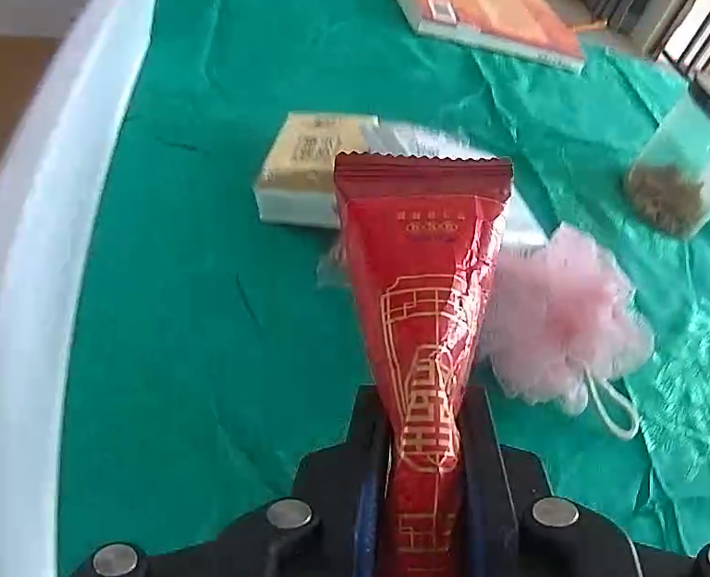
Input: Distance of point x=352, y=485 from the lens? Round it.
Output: 9 cm
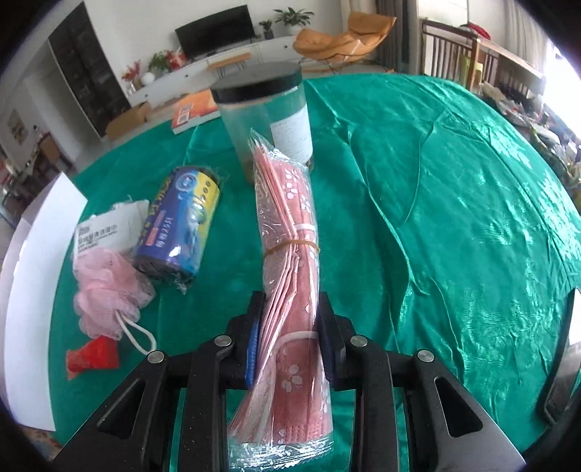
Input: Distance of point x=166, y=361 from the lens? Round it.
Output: 6 cm
